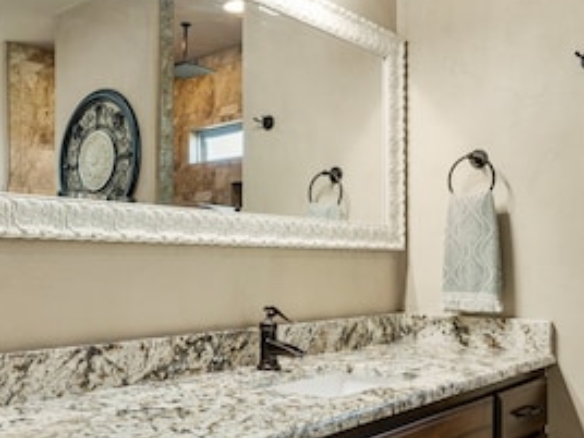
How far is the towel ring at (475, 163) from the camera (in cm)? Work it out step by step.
Endpoints: (446, 173), (497, 173)
Real size: about 17.2 cm
Size in the image = 497 - 446 = 51 px
Focal length: about 680 px
Distance = focal length * real size / size in the image = 680 * 17.2 / 51 = 229.3 cm
